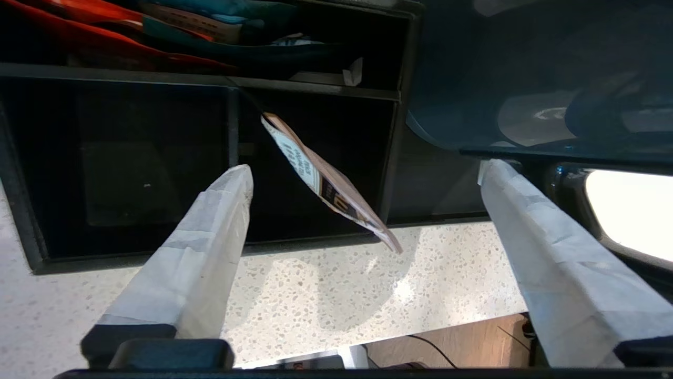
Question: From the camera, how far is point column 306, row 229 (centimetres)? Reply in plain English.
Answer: Approximately 18.7 cm.

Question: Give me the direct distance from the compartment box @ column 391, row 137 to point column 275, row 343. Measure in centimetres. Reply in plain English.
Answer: Around 18.2 cm.

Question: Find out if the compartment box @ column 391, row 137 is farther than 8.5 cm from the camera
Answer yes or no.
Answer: Yes.

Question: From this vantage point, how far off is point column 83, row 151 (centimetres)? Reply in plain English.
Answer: It's roughly 18.4 cm from the lens.

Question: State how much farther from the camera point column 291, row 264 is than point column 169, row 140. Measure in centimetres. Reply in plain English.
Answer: Estimated 5.2 cm.

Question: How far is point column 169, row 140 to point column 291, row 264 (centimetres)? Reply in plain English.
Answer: Straight line: 11.6 cm.

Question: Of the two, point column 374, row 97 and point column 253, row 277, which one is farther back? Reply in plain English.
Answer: My answer is point column 253, row 277.

